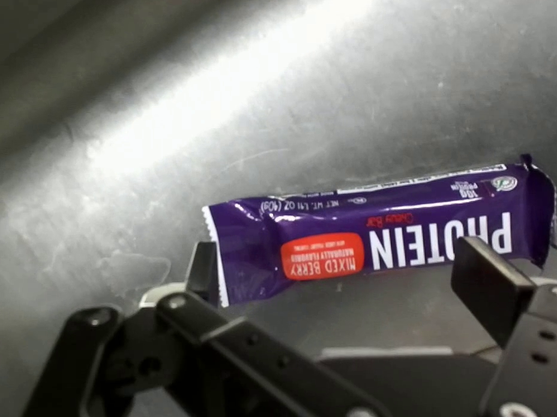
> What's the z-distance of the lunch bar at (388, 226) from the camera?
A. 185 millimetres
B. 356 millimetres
A
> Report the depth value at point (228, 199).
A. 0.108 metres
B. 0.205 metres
B
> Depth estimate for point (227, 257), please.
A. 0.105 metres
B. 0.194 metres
B
